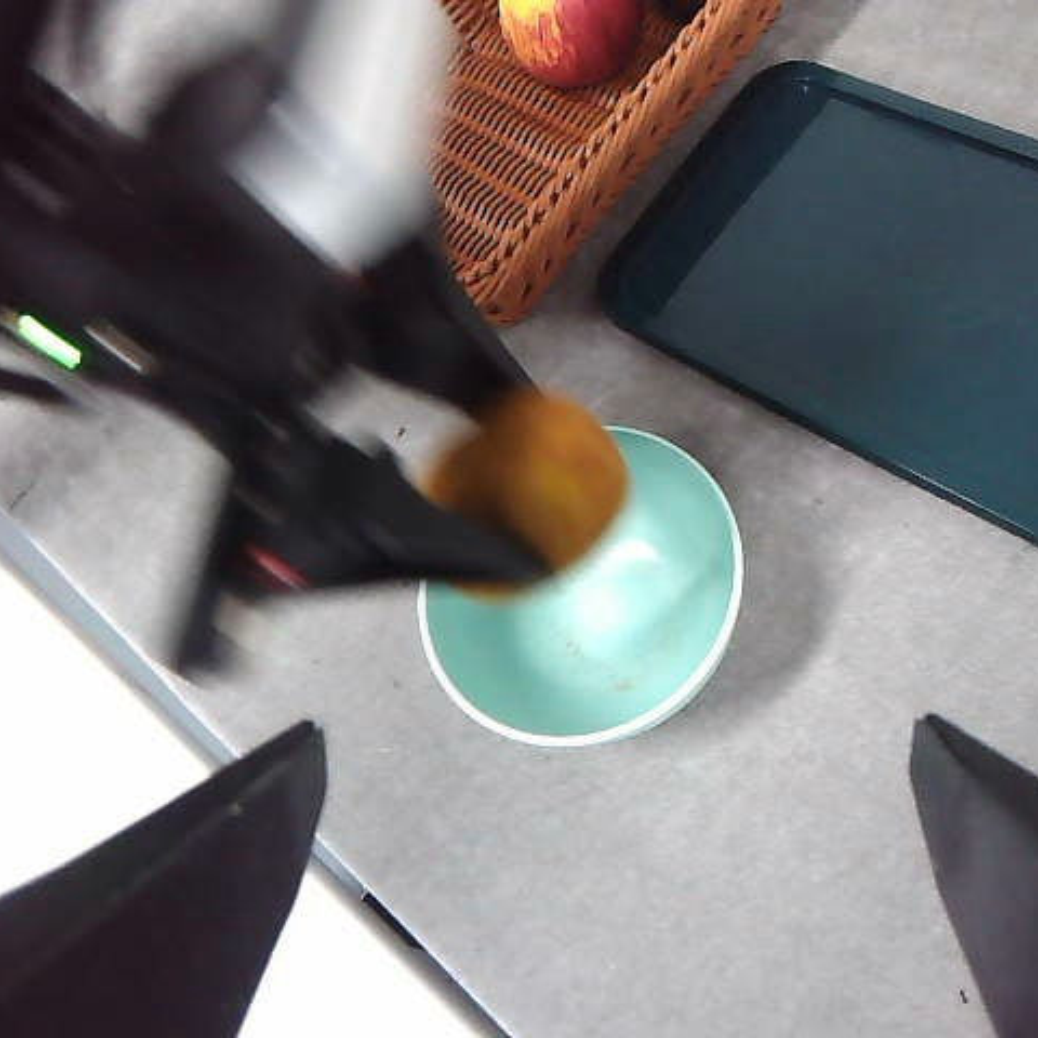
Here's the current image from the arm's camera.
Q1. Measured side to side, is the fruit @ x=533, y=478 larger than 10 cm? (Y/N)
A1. N

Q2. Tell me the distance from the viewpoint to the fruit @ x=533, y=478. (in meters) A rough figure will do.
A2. 0.27

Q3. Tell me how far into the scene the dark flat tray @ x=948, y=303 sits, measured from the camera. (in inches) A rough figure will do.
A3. 16

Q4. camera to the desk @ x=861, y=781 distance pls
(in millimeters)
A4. 346

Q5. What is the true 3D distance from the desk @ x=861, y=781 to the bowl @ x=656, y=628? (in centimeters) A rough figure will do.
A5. 10

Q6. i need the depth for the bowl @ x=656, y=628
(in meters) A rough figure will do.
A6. 0.39

